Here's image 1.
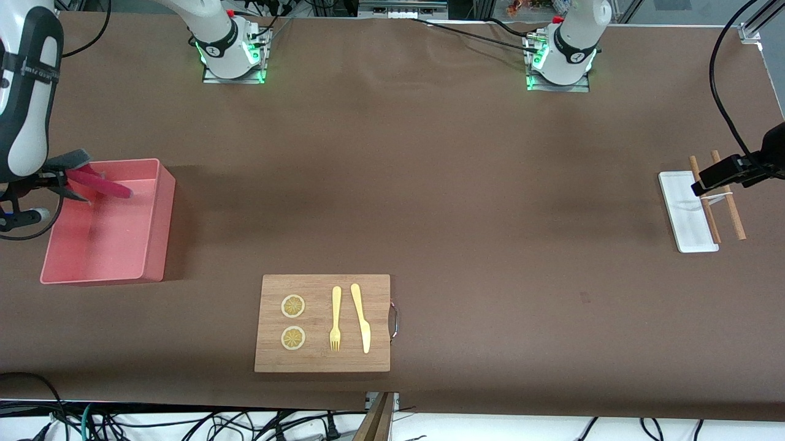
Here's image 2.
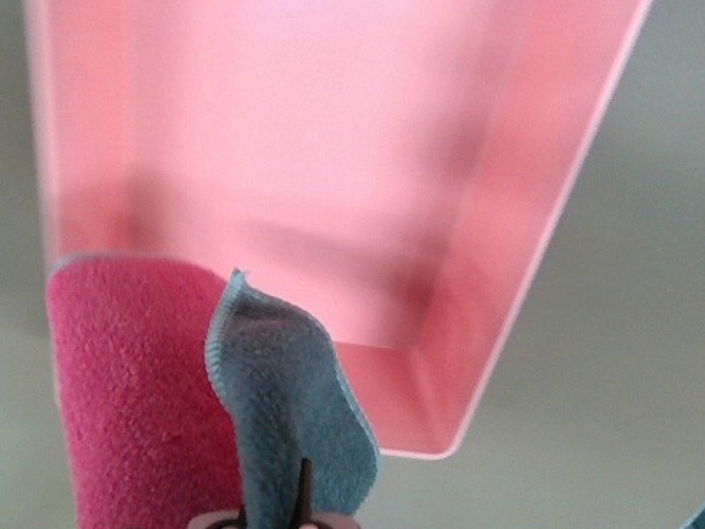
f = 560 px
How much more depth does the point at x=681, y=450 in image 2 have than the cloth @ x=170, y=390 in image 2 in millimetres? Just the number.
332
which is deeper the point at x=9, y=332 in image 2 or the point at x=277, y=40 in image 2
point at x=9, y=332 in image 2
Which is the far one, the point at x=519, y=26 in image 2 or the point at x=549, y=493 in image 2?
point at x=549, y=493 in image 2
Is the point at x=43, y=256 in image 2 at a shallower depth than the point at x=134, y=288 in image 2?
No
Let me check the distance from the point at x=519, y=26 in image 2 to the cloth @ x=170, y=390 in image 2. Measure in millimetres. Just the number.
281
